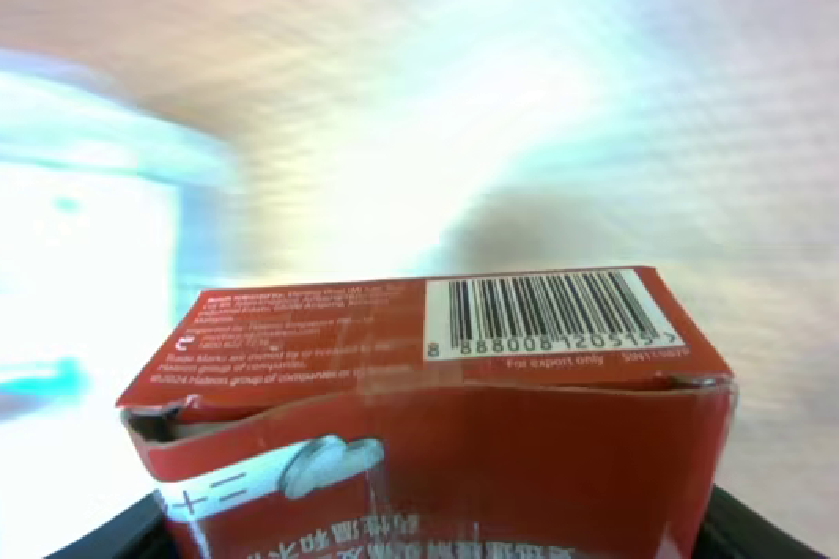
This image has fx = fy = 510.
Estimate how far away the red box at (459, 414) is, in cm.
5.8
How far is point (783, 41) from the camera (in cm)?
21.0
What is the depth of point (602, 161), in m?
0.23
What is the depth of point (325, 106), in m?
0.24
